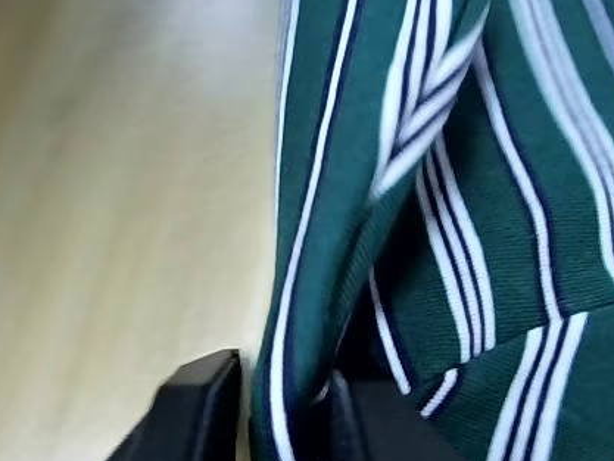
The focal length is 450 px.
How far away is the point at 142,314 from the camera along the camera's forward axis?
110mm

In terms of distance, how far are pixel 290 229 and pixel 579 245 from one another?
2.97 inches

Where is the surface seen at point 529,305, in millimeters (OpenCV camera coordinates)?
(53, 18, 107)

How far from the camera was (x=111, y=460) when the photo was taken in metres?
0.060

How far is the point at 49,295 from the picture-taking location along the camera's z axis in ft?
0.369

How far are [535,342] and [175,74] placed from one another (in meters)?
0.119

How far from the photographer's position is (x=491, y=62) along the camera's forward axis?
147mm

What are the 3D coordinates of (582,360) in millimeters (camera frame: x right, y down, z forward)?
(64, 30, 102)

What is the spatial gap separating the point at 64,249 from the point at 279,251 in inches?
2.29

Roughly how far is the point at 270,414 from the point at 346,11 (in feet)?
0.334

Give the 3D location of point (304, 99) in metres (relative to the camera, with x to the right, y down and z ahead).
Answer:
(-0.001, -0.033, 0.122)

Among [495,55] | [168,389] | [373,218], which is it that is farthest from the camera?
[495,55]

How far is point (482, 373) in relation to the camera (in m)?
0.099

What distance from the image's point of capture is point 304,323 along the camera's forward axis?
84 millimetres

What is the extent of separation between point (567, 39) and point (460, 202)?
7.6 centimetres

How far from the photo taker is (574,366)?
101 millimetres

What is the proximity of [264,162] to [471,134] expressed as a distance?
0.198 feet

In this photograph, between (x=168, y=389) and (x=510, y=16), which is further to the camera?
(x=510, y=16)

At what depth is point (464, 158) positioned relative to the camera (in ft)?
0.426

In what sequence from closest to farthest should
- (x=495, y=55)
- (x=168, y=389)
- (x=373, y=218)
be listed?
(x=168, y=389), (x=373, y=218), (x=495, y=55)

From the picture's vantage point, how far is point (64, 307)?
111mm

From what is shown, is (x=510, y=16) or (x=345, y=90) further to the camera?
(x=510, y=16)
